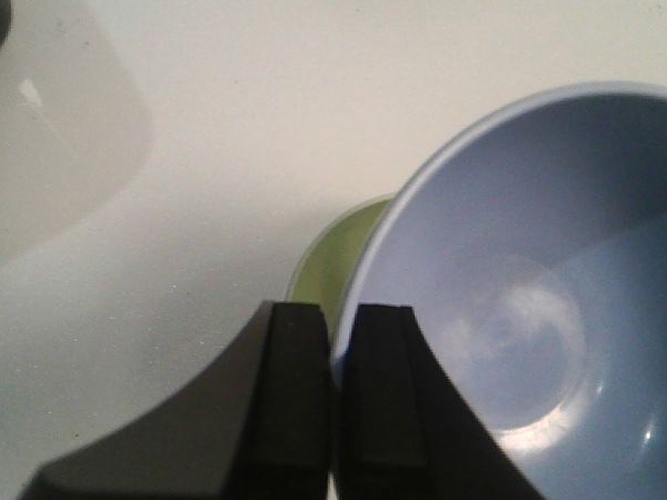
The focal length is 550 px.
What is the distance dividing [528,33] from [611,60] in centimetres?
5.8

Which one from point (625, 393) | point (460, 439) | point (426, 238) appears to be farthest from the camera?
point (625, 393)

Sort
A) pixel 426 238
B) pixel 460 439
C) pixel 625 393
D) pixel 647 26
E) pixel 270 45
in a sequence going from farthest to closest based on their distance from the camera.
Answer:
1. pixel 647 26
2. pixel 270 45
3. pixel 625 393
4. pixel 426 238
5. pixel 460 439

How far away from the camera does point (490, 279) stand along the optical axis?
6.44 inches

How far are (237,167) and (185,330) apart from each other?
0.310 feet

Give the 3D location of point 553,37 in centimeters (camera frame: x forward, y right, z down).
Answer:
(35.3, 14.3, -13.9)

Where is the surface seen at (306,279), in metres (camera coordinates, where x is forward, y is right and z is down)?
(0.239, -0.012, 0.013)

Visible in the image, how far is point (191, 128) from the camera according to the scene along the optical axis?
31.2 cm

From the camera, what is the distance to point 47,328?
0.937ft

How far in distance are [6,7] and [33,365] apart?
186 millimetres

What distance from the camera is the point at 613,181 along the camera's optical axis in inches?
5.98

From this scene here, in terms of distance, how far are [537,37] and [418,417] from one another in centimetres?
33.5

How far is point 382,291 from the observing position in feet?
0.481

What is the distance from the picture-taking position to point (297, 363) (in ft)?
0.323

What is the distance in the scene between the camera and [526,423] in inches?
6.74

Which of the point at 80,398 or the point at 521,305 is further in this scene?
the point at 80,398

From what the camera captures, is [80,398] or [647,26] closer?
[80,398]

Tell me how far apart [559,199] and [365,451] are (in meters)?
0.107

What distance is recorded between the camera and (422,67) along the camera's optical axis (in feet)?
1.105

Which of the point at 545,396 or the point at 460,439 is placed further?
the point at 545,396

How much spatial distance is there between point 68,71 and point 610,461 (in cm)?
31.7

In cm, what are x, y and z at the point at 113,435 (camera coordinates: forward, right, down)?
(7.3, -2.8, 2.4)

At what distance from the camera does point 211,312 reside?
0.975 ft
